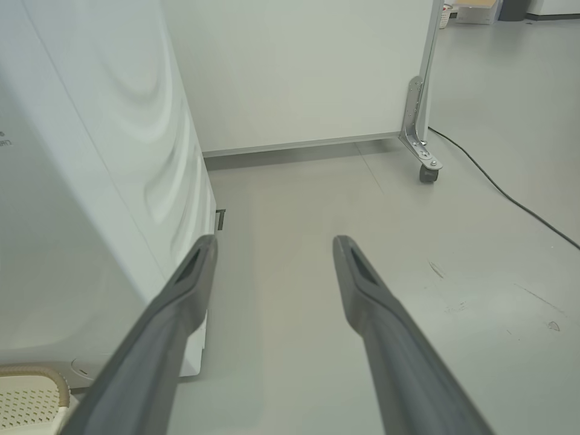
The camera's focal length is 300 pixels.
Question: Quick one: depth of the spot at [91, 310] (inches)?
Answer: Approximately 11.7 inches.

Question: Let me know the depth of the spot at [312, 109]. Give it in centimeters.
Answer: It's 84.8 centimeters away.

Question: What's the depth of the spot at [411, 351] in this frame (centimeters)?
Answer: It's roughly 6.6 centimeters from the lens.

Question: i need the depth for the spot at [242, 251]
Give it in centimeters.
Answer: Close to 67.7 centimeters.

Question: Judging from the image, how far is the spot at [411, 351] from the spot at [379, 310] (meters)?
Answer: Around 0.013 meters, point to point.

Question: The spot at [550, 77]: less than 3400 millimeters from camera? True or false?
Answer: True.

